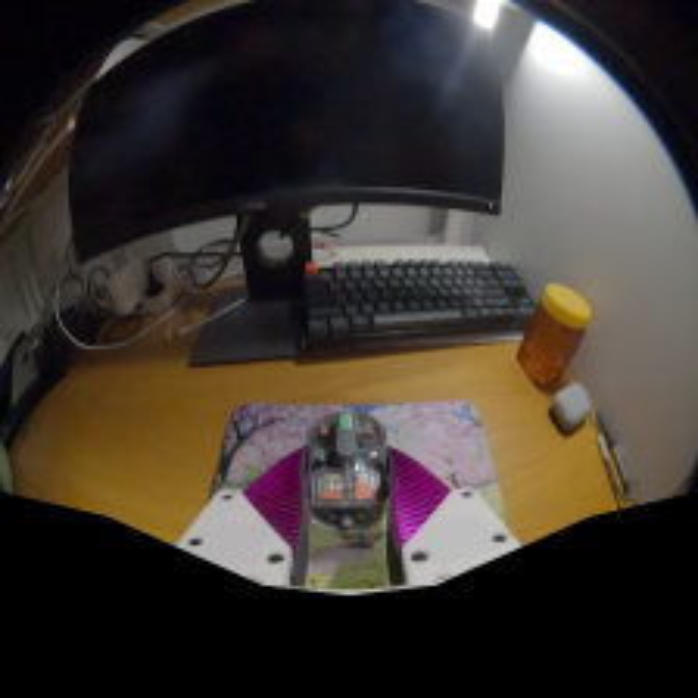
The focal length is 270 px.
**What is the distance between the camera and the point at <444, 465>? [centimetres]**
23

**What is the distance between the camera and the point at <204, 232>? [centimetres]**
47

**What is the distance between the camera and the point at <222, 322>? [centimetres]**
37

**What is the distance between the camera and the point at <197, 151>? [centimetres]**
18

